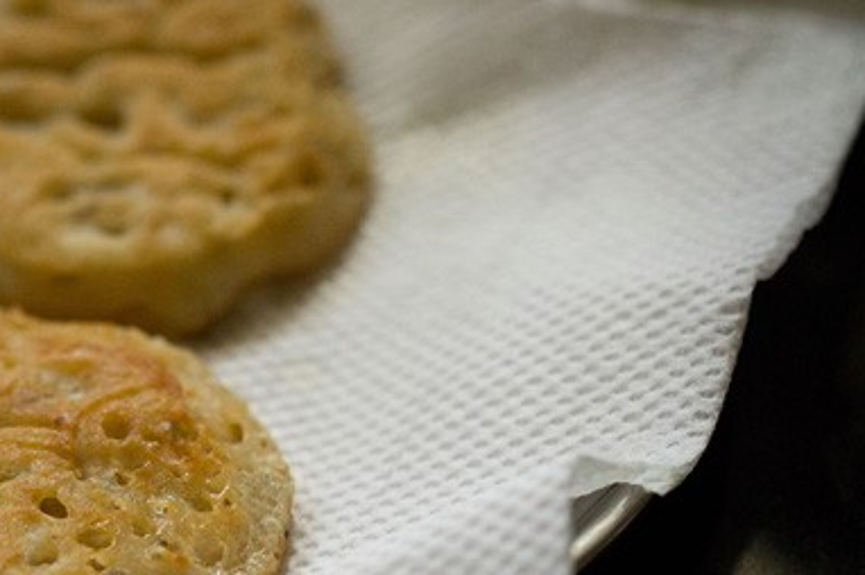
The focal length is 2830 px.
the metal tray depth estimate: 33.8 centimetres
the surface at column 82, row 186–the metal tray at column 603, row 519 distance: 9.9 centimetres
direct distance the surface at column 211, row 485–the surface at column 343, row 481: 2.2 centimetres
